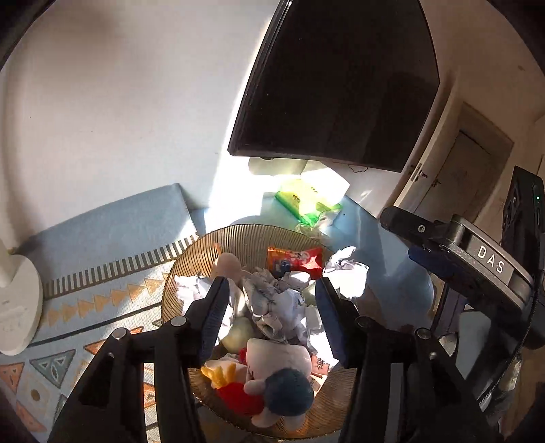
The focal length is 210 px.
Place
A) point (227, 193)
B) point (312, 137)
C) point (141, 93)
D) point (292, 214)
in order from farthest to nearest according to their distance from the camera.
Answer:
1. point (292, 214)
2. point (227, 193)
3. point (312, 137)
4. point (141, 93)

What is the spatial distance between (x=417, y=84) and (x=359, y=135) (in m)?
0.361

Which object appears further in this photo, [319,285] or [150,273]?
[150,273]

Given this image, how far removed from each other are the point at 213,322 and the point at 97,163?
0.268m

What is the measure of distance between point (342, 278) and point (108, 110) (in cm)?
36.7

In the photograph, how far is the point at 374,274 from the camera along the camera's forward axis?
1.365ft

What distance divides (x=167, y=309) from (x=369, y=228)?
443 mm

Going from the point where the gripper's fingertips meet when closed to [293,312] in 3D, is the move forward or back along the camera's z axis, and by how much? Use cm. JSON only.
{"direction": "forward", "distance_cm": 6.7}

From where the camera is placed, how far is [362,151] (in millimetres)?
432

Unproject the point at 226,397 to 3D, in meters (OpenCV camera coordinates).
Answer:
(-0.031, 0.119, 0.108)

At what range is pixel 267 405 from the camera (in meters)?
0.101

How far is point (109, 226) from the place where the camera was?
244 millimetres

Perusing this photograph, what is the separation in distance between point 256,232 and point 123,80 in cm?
27.3

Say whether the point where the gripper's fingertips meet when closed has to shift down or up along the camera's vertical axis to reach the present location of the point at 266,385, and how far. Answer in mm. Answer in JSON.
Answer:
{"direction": "down", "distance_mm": 74}

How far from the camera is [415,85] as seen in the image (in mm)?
400

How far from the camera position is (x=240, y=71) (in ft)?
0.819

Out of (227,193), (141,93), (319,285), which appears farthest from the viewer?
(227,193)

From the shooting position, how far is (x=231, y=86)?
261mm

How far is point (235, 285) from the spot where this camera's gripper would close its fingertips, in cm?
9.1

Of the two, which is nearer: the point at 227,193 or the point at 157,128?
the point at 157,128

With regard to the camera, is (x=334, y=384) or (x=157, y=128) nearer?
(x=334, y=384)

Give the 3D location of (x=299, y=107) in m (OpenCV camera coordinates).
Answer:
(0.039, -0.155, 0.238)

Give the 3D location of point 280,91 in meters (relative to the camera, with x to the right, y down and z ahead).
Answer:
(0.012, -0.156, 0.205)

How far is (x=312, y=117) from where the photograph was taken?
264 mm

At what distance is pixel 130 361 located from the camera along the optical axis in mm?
54

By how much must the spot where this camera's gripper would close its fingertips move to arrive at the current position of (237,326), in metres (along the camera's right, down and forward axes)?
(-0.031, 0.060, 0.052)

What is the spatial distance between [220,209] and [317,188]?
0.748 ft
